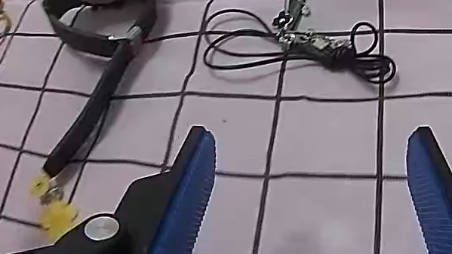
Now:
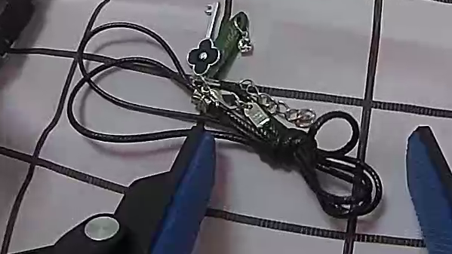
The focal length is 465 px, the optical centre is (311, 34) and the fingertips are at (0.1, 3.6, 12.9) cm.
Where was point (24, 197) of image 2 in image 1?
[179, 116]
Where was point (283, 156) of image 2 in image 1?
[337, 62]
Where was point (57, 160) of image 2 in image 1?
[202, 89]
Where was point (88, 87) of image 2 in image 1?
[213, 50]
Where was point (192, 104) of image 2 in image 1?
[280, 46]
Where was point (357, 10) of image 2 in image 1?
out of view
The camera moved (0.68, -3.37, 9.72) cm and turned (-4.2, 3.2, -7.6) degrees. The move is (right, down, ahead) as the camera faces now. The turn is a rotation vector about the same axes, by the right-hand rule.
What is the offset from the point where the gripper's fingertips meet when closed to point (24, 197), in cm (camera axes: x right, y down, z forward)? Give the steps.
Same point in image 1: (179, 116)
Lens distortion: too large to triangulate
Depth ≈ 11.1 cm
Right of the camera ≈ -8.4 cm
Down from the camera ≈ 4.8 cm
From the fingertips = (right, down, depth) − fingertips = (-8.4, 4.8, 11.1) − (0.1, 3.6, 12.9) = (-8.5, 1.2, -1.8) cm
Between the fingers? no
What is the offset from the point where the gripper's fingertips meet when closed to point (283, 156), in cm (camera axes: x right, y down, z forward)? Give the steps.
Same point in image 1: (337, 62)
Lens distortion: small
Corrected for the turn = (337, 62) rotated by (4.2, -3.2, 7.6) degrees = (309, 29)
Parallax in y = 29 − 156 = -127 px
Pixels from centre = 29 − 34 = -5 px
Depth = (focal length × move down − pixels from centre × move ahead) / parallax = (465 × (-3.37) − (-5) × 9.72) / (-127) = (-1567.05 − (-48.6)) / (-127) = -1518.45 / (-127) = 12.0 cm
Right of the camera = (x − centre x) × depth / focal length = (283 − 311) × 12.0 / 465 = -0.7 cm
Down from the camera = (y − centre y) × depth / focal length = (156 − 34) × 12.0 / 465 = 3.1 cm
From the fingertips = (right, down, depth) − fingertips = (-0.7, 3.1, 12.0) − (0.1, 3.6, 12.9) = (-0.8, -0.5, -0.9) cm
Between the fingers? yes
